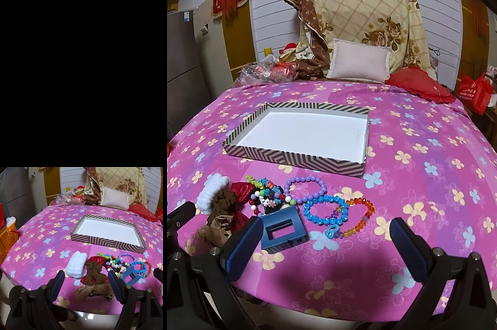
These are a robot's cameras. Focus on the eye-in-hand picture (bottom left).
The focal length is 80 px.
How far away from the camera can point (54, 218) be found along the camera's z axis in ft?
1.762

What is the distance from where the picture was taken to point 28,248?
317 millimetres

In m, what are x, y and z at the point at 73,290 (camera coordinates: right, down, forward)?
(-0.023, 0.115, 0.187)

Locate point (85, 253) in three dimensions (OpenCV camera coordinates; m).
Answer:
(0.014, 0.017, 0.239)

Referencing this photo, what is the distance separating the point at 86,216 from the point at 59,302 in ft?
1.523

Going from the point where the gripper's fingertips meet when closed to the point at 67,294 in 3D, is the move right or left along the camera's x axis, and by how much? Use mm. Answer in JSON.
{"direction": "left", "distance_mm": 48}

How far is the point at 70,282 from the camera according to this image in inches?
8.07

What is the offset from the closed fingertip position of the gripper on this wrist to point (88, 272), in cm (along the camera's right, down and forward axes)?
(1.0, 2.4, 6.3)

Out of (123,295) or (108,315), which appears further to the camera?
(108,315)

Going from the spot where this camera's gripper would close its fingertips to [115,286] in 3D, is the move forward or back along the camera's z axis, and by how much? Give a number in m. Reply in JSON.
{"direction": "back", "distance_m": 0.051}

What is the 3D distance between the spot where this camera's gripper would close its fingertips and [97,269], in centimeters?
6.7

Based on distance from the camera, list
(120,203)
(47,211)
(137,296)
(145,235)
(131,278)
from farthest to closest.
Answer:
(120,203) → (47,211) → (145,235) → (131,278) → (137,296)

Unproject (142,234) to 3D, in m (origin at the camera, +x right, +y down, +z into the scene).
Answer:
(0.384, -0.097, 0.367)

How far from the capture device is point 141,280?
0.181 metres

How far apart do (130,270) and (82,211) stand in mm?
586

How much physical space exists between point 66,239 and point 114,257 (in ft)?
0.715

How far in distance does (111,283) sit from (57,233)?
36.1cm

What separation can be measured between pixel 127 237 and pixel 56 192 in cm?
137.5

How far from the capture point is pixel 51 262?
0.259 m

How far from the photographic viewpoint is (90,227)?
405mm

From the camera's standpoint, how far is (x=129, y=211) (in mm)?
759

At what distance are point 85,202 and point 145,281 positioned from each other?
105.0 centimetres

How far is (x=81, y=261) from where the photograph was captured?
0.209m

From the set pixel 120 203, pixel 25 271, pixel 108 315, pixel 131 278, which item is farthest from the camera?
pixel 120 203

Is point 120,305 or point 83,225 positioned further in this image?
point 83,225

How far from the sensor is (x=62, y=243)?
326mm

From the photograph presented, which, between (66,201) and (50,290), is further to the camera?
(66,201)
